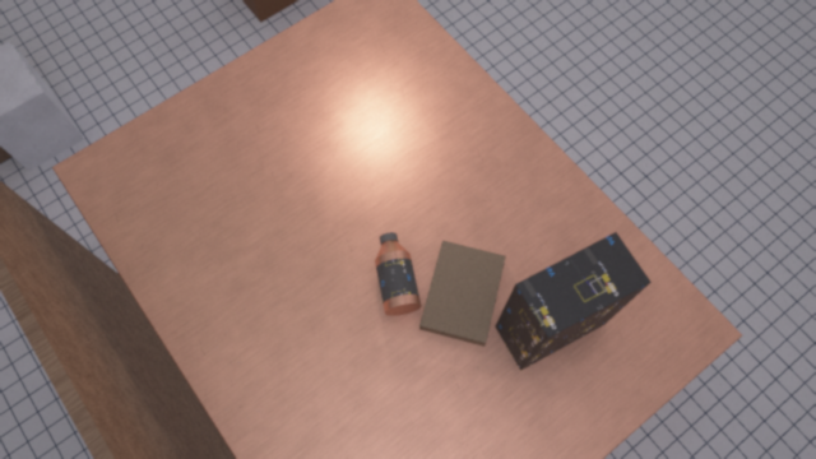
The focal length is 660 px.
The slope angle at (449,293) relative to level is 0°.
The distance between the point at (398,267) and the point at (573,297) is 30.0 cm.
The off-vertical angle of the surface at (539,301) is 90°.
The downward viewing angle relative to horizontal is 68°.
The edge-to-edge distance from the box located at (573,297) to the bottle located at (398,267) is 12.1 cm.
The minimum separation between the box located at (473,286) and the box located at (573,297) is 0.9 cm.
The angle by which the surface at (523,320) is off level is 90°.
